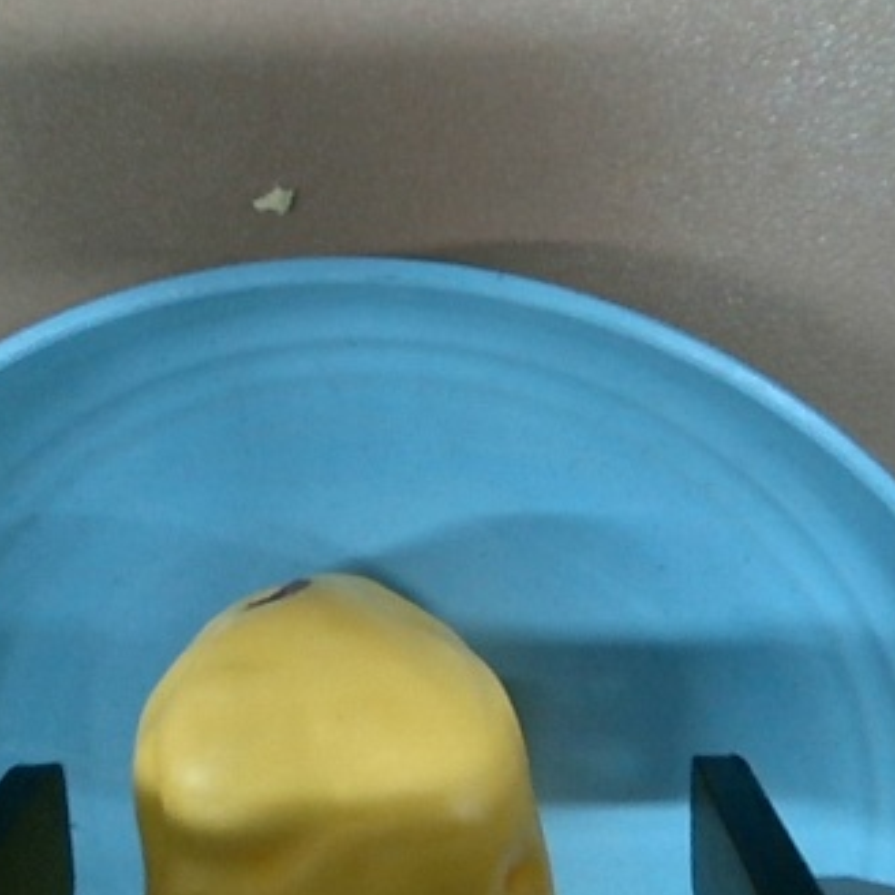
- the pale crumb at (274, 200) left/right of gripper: left
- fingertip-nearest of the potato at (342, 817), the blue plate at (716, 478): the potato
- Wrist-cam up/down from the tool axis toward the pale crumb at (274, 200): up
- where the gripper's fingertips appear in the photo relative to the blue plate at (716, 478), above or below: below
